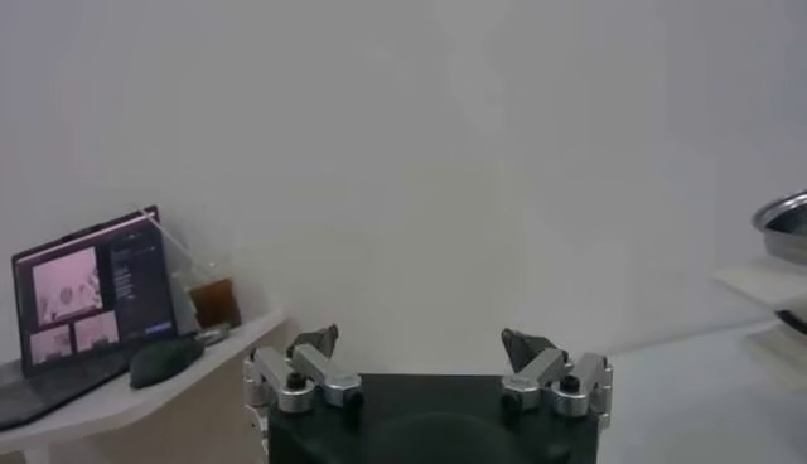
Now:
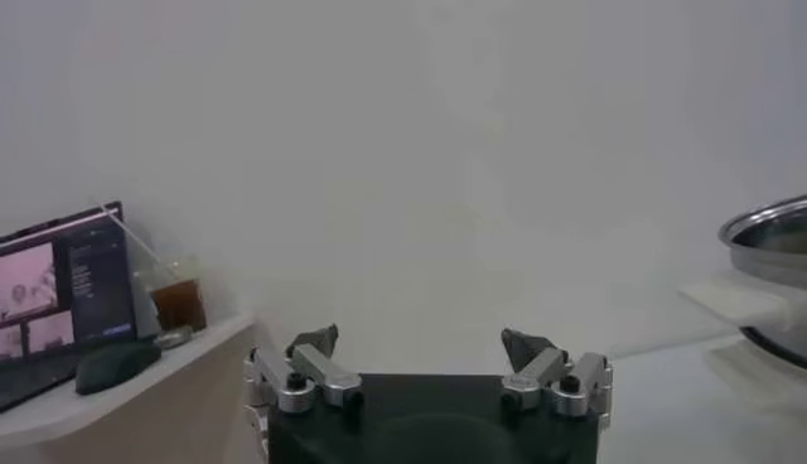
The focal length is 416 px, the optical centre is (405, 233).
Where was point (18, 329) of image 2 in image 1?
[66, 329]
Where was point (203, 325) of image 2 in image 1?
[239, 323]
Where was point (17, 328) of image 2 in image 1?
[65, 328]
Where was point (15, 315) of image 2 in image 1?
[64, 316]
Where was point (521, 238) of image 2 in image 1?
[547, 231]
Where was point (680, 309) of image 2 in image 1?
[709, 297]
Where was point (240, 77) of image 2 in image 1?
[267, 82]
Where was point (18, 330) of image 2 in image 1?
[66, 330]
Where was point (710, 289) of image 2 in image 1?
[744, 275]
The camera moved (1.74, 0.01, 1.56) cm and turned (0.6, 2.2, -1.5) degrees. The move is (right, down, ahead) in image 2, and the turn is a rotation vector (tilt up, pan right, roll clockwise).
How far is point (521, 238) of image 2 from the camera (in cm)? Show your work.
Same point in image 1: (547, 231)
Lens distortion: small
With the camera's turn undone = (547, 231) rotated by (-0.6, -2.2, 1.5) degrees = (529, 239)
Shift in x = 529 - 521 = 8 px, too small to triangulate
Estimated depth ~ 64.2 cm
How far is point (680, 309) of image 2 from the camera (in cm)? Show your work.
Same point in image 1: (709, 297)
Lens distortion: small
With the camera's turn undone = (709, 297) rotated by (-0.6, -2.2, 1.5) degrees = (684, 307)
Shift in x = 684 - 680 = 4 px, too small to triangulate
Estimated depth ~ 61.8 cm
